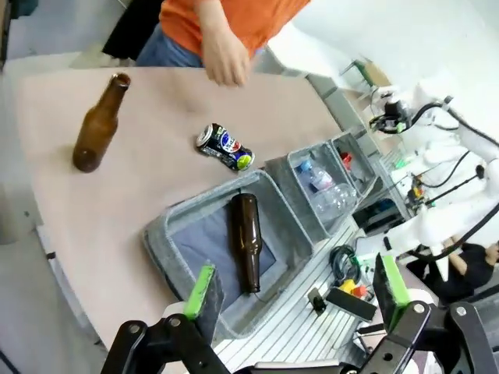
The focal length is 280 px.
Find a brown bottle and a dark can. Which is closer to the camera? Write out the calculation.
Brown bottle: at (99, 126), depth ≈ 34.0 cm
Dark can: at (215, 143), depth ≈ 60.2 cm
Depths: 34.0 < 60.2
Answer: brown bottle
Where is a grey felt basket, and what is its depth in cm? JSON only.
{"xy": [284, 237], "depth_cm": 62.1}
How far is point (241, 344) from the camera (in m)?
0.609
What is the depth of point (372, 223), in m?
2.442
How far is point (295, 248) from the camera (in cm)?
60.9
